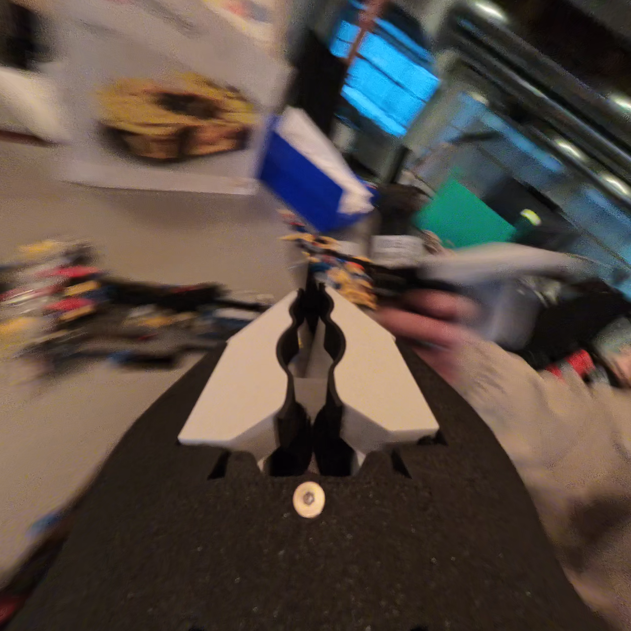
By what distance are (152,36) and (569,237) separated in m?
6.126

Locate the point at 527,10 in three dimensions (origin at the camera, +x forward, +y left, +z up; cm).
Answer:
(336.6, -269.3, 387.6)

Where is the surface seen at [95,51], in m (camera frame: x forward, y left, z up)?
(0.226, 0.187, 0.225)

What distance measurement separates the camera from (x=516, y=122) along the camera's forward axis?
4381 mm

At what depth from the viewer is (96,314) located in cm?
18.4

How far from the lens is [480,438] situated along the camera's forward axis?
0.211ft

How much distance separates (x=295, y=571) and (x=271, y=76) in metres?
0.529

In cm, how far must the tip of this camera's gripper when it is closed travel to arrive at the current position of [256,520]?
11.8

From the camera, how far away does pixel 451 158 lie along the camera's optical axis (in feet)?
15.871

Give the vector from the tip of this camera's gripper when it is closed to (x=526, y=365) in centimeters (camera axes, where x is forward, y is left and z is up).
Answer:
(15.0, -24.2, -7.2)

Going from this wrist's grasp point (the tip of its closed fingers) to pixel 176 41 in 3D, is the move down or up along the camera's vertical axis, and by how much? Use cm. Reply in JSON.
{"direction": "up", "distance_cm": 26.3}

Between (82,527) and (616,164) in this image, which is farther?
(616,164)

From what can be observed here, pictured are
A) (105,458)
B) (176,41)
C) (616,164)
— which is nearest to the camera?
(105,458)

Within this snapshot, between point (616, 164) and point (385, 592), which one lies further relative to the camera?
point (616, 164)

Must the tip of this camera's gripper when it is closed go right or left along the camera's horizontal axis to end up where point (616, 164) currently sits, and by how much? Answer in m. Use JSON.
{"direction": "right", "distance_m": 4.336}

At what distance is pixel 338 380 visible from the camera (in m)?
0.079

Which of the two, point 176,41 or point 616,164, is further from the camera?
point 616,164

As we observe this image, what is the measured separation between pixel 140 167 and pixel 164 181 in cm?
3.9

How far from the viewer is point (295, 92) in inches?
48.78

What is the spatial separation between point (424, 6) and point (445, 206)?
4859 millimetres

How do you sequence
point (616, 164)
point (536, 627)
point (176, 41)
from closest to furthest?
point (536, 627) → point (176, 41) → point (616, 164)

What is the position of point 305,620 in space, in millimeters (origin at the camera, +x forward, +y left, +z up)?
(37, 1, -43)

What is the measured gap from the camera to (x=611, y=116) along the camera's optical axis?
11.345 feet

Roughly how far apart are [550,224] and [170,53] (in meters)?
5.687

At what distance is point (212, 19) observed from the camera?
283 mm

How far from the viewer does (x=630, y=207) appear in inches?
161.57

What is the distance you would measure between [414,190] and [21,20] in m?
0.848
